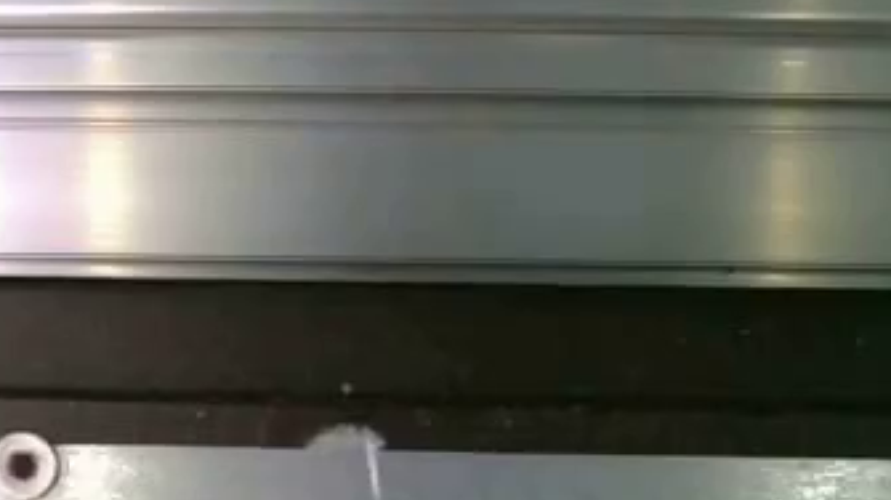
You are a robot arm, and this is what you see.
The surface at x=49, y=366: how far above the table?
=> 17.9 centimeters.
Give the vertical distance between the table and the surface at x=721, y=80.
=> 0.0 centimeters.
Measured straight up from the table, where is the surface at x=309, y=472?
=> 17.9 centimeters.
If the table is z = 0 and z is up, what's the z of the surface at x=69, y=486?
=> 17.9 centimeters.
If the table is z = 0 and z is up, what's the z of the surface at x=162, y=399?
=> 17.9 centimeters.
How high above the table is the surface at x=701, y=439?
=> 17.9 centimeters.
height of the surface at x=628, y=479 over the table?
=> 17.9 centimeters.
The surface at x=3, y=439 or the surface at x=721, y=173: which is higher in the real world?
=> The surface at x=3, y=439.
